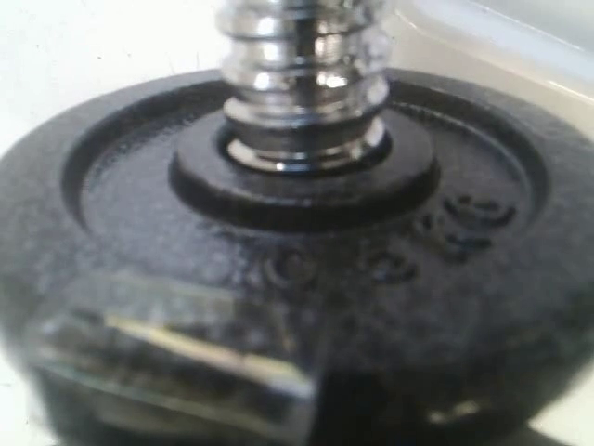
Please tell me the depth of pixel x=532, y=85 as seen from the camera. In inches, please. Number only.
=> 6.7
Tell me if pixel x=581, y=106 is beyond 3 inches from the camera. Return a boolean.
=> True
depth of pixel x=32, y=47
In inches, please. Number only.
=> 6.8
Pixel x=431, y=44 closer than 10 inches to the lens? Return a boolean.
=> True
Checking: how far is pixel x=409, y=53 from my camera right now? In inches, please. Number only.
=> 6.8
